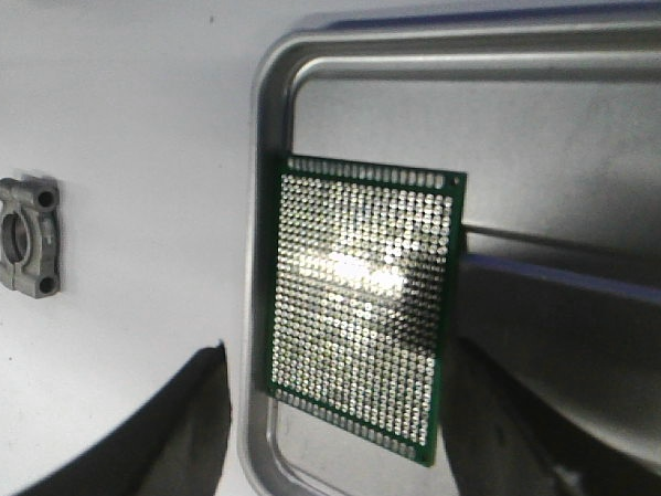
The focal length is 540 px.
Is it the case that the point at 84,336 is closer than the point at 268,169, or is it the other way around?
the point at 268,169

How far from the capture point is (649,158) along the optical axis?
0.111 m

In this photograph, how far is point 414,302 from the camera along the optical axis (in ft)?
0.475

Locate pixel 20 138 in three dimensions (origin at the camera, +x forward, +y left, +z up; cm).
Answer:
(26.2, 15.0, 5.3)

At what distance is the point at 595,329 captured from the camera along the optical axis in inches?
4.78

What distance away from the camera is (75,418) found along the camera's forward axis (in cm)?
26.6

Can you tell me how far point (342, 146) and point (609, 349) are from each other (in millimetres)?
83

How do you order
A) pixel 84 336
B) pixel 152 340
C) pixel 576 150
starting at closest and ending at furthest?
pixel 576 150 < pixel 152 340 < pixel 84 336

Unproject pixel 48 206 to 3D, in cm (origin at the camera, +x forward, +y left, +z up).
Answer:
(24.5, 12.8, 1.9)

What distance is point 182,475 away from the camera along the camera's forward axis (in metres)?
0.086

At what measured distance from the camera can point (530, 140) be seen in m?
0.124

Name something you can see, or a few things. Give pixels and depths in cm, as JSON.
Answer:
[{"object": "circuit board", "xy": [360, 315], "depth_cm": 15.5}]

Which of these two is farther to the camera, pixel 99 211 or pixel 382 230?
pixel 99 211

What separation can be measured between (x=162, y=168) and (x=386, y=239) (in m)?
0.101

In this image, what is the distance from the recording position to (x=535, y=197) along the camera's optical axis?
0.125m

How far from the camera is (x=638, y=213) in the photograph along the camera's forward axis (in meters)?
0.113

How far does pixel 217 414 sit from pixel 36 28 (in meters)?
0.217

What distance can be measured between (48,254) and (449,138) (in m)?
0.198
